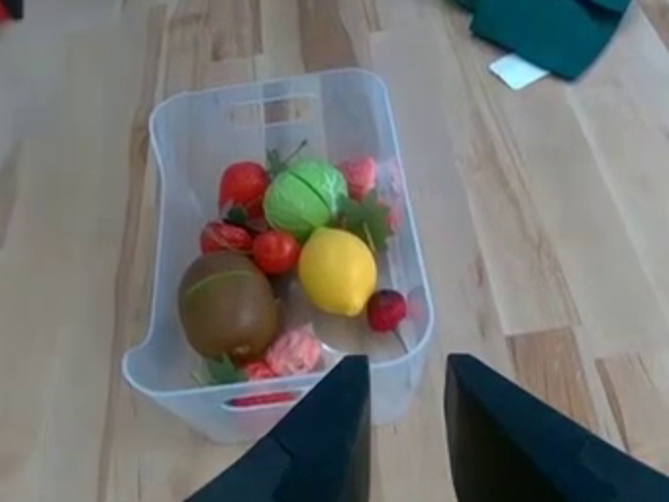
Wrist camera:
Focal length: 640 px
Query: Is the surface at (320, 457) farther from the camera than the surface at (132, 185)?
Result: No
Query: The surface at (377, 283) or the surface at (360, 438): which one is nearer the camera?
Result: The surface at (360, 438)
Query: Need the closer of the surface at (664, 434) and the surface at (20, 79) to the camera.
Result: The surface at (664, 434)
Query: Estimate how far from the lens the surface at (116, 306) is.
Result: 40 centimeters
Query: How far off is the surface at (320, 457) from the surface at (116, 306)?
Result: 36 centimeters
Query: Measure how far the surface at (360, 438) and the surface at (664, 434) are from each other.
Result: 30 centimeters
